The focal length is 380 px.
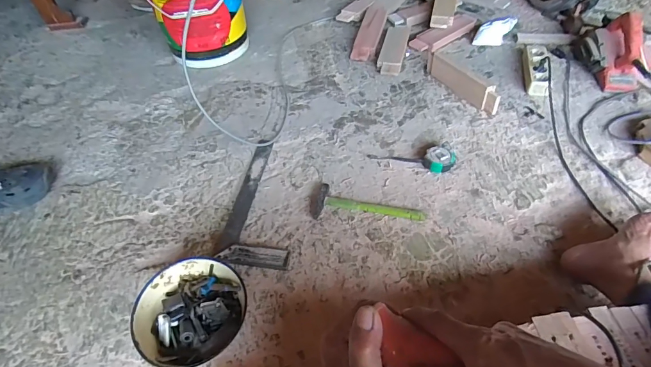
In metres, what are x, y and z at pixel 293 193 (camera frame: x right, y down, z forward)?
(-0.074, 0.023, 0.891)

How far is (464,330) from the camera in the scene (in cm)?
28.7

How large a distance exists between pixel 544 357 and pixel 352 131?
31.61 inches

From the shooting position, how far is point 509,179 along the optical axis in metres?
0.874

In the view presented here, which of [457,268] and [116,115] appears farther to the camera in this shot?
[116,115]

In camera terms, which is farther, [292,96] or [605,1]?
[605,1]

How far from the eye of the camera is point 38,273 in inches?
31.09

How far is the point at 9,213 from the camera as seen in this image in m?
0.891

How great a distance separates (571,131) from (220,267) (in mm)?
893

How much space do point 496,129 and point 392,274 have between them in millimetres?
498

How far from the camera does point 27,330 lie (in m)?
0.713

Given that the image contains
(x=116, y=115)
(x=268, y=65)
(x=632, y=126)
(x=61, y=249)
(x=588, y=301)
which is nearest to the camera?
(x=588, y=301)

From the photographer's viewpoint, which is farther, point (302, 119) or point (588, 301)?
point (302, 119)

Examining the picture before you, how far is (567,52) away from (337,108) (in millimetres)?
725

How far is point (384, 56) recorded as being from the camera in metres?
1.193

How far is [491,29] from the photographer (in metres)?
1.235

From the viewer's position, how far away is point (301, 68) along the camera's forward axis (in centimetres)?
121.5

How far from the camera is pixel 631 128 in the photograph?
36.43 inches

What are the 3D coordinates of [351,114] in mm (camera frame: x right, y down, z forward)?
(72, -190, 1054)

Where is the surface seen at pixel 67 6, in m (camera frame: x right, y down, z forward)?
(-1.126, -0.774, 1.668)

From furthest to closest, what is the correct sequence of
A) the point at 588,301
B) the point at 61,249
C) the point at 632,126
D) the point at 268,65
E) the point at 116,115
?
1. the point at 268,65
2. the point at 116,115
3. the point at 632,126
4. the point at 61,249
5. the point at 588,301

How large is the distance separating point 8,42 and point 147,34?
0.555 metres

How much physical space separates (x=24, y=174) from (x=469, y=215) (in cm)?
103.4
